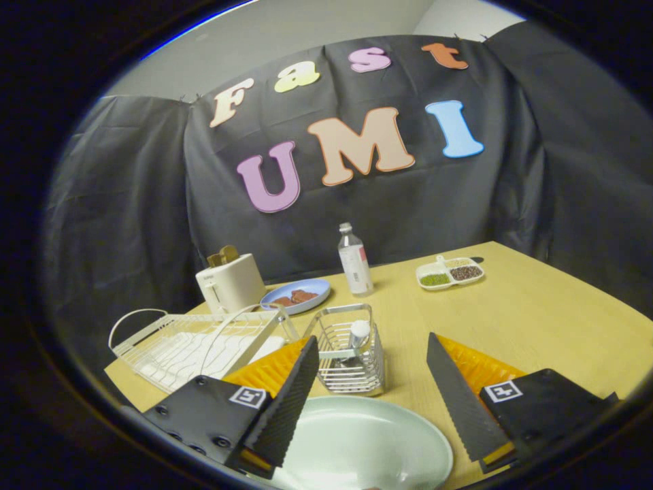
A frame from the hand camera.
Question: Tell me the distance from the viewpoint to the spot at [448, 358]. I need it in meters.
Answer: 0.091 meters.

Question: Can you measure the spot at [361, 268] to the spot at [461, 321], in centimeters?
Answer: 25.6 centimeters.

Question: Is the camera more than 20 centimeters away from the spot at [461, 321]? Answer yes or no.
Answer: Yes.

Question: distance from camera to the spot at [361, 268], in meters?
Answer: 0.485 meters.

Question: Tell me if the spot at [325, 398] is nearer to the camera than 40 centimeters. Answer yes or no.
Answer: Yes.

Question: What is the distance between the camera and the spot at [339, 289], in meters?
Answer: 0.579 meters.

